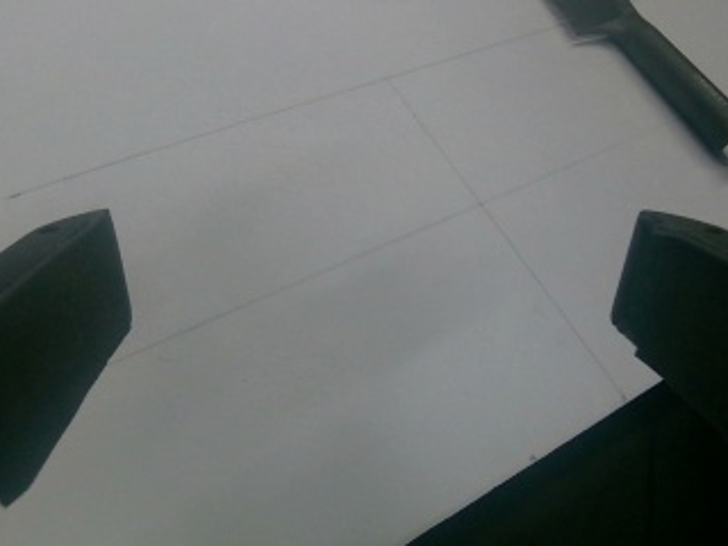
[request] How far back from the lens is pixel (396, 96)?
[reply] 272 mm
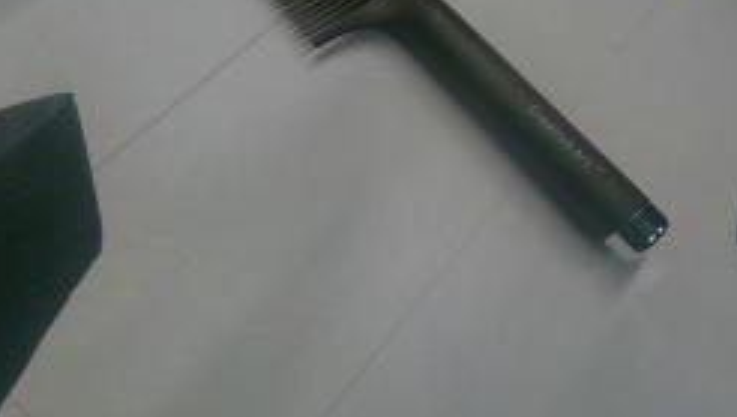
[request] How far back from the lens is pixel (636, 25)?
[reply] 241 mm
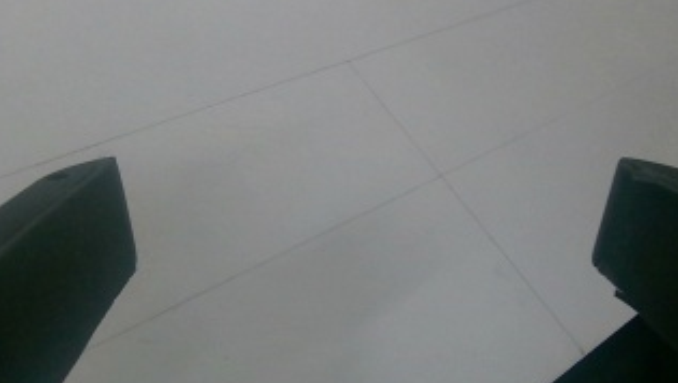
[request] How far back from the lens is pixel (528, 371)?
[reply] 199 mm
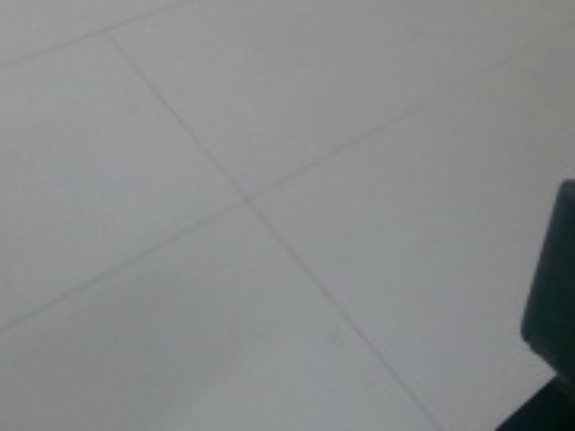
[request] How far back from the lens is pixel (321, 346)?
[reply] 228 mm
